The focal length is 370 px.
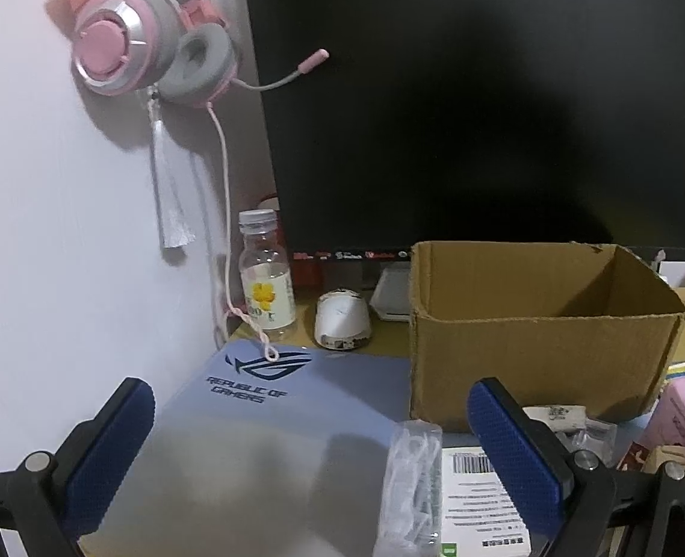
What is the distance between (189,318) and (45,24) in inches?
13.99

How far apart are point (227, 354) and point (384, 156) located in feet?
0.875

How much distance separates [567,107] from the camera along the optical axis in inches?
10.84

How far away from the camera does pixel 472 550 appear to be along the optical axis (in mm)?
131

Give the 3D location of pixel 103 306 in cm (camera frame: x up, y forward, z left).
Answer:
(-2.6, 28.2, 21.3)

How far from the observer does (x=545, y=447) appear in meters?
0.069

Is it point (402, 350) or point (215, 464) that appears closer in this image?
point (215, 464)

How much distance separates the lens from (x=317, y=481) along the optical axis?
23.3cm

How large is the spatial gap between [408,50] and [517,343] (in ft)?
0.839

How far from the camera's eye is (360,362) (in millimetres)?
367

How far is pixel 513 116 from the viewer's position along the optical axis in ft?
0.960

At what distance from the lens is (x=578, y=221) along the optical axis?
32.3 centimetres

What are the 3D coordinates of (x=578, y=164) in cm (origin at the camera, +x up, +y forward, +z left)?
(10.9, 29.8, -23.3)

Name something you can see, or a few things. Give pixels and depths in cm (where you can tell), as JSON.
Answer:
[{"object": "grey mat", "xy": [257, 452], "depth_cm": 26.1}, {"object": "white labelled box", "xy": [480, 518], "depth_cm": 14.8}, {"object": "clear plastic packet", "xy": [407, 494]}]

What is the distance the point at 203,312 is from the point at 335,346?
6.86 inches

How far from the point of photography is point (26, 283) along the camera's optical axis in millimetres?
204

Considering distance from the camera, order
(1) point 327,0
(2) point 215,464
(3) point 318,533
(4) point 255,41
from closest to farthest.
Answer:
1. (3) point 318,533
2. (2) point 215,464
3. (1) point 327,0
4. (4) point 255,41

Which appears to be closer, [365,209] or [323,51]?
[323,51]
